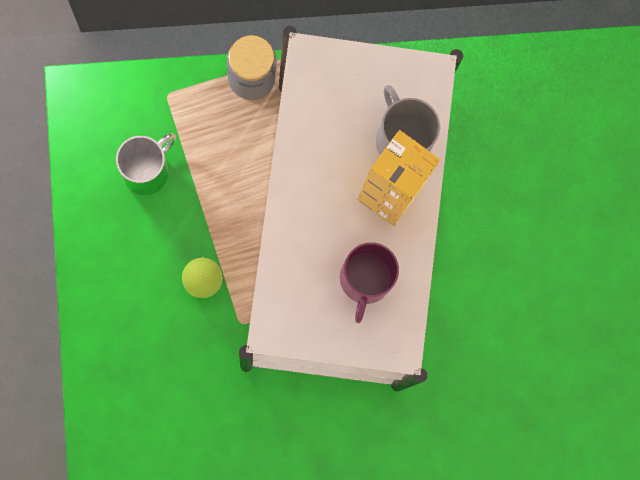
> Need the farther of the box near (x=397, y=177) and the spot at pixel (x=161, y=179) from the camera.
The farther one is the spot at pixel (x=161, y=179).
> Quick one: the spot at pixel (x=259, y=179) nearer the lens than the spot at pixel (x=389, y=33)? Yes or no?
yes
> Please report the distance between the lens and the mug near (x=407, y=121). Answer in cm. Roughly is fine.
197 cm, roughly.
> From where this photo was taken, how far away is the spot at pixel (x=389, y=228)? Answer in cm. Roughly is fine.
Estimated at 194 cm.
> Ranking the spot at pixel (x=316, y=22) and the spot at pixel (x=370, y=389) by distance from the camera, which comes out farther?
I think the spot at pixel (x=316, y=22).
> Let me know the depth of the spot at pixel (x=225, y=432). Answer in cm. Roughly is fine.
Estimated at 218 cm.
